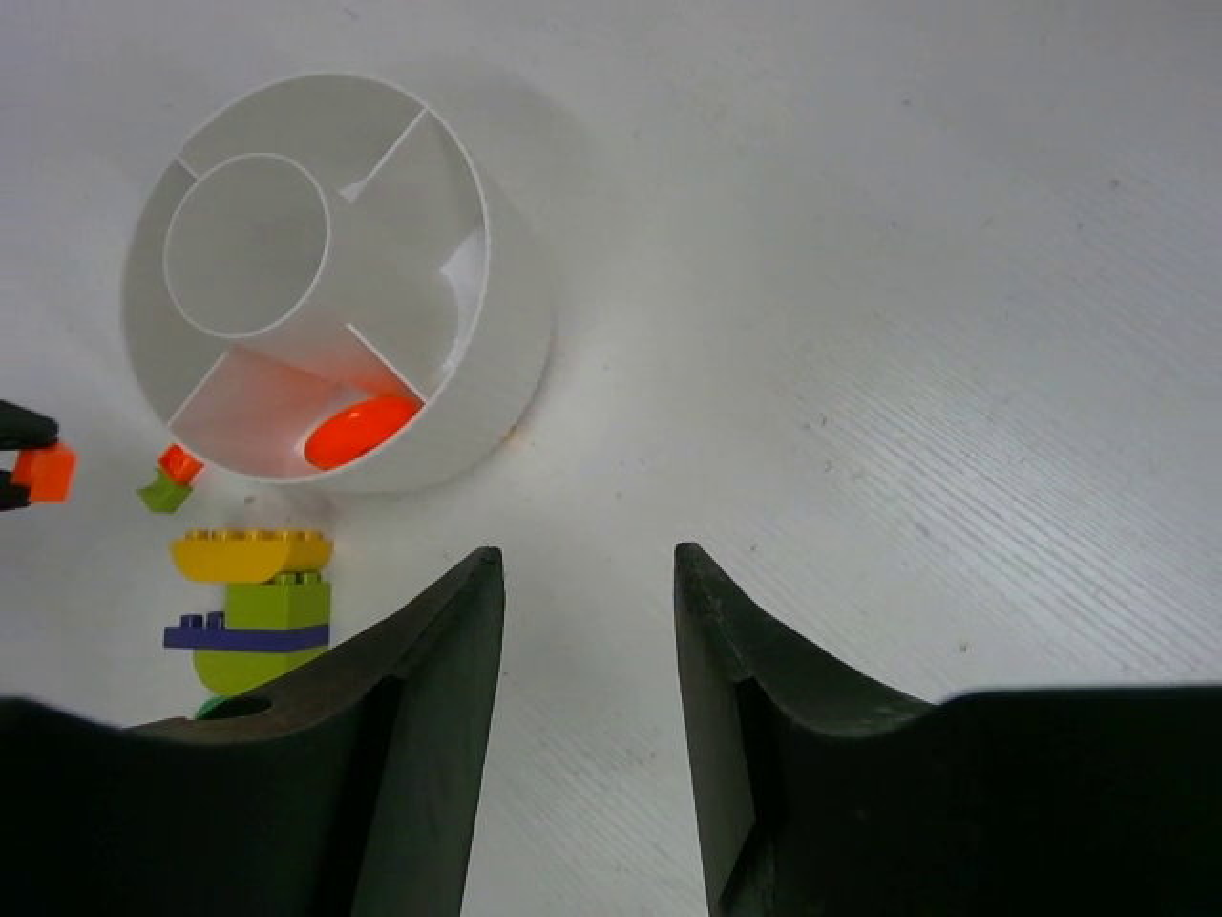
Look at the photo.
(1) Which is wider in real life, the small green brick at 291,602 or the round white divided dish at 329,161?
Solution: The round white divided dish
(2) Image-space vertical direction needed to move the small green brick at 291,602 onto the round white divided dish at 329,161: up or down?
Solution: Up
